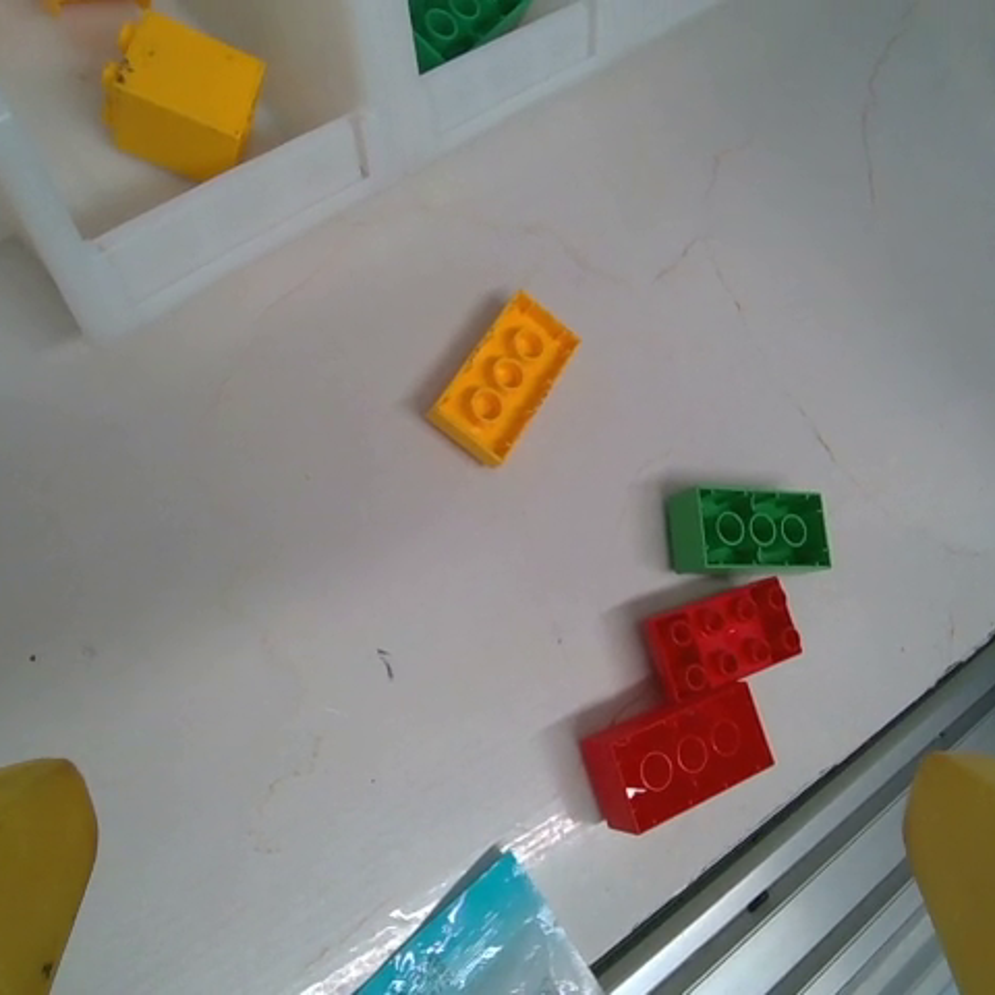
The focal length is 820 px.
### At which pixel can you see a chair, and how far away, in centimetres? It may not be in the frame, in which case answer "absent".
absent

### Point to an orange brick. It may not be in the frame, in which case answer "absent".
(x=504, y=378)

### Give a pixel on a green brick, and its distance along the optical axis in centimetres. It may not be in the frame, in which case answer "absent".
(x=749, y=529), 31.4 centimetres

